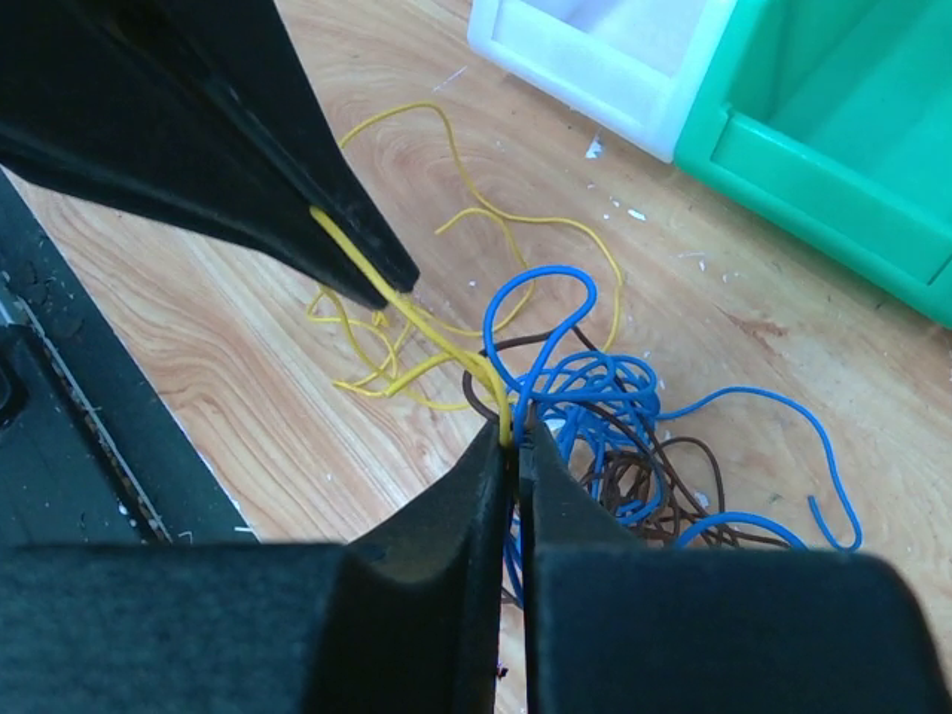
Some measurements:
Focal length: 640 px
Operator: What side-to-side motion aligns the claw with the green tray @ [906, 125]?
Robot: Right: 16.0 centimeters.
Operator: Along the approach axis only, how far from the fingertips to the green tray @ [906, 125]?
Robot: About 16.9 centimeters.
